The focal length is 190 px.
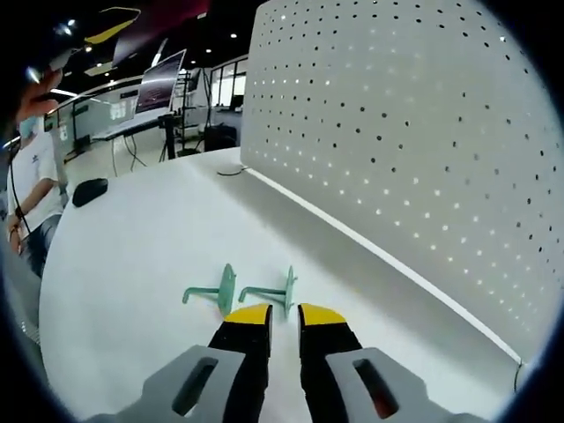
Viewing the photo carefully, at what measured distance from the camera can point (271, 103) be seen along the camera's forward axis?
255 mm

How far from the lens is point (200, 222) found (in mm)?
216

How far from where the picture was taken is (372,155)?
0.17 meters

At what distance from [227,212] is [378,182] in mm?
189

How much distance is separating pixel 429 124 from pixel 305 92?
6.29 inches

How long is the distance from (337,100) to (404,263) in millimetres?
203

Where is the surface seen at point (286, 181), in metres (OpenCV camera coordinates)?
(0.003, -0.057, 0.289)

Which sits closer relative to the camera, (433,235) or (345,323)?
(345,323)

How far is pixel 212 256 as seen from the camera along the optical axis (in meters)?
0.18

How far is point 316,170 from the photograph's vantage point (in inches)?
9.40

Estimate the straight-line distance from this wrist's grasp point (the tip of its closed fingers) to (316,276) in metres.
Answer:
0.05

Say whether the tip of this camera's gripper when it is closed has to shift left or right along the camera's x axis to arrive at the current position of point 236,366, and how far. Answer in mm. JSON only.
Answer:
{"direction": "left", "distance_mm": 28}

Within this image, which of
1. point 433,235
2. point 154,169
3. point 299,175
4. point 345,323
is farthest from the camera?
point 154,169

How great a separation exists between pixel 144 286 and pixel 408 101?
30.3 cm

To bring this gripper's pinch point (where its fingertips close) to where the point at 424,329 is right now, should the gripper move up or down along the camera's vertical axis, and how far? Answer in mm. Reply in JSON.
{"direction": "down", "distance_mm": 53}

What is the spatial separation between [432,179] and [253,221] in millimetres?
209

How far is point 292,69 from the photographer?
0.20m

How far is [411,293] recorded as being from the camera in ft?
0.51

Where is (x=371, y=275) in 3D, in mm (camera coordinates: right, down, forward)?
(92, 61, 177)

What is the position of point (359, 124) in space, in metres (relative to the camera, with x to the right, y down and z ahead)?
(0.081, -0.101, 0.172)

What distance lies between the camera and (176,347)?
0.09 m

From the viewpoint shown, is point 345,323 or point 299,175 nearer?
point 345,323

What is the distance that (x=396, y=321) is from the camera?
0.13m

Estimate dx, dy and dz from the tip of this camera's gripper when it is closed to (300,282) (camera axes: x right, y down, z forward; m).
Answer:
(0.003, 0.004, 0.037)

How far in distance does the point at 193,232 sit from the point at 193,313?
104 mm

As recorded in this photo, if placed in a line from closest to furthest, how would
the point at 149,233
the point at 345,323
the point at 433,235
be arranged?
1. the point at 345,323
2. the point at 433,235
3. the point at 149,233

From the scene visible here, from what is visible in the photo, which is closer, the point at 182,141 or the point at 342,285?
the point at 342,285
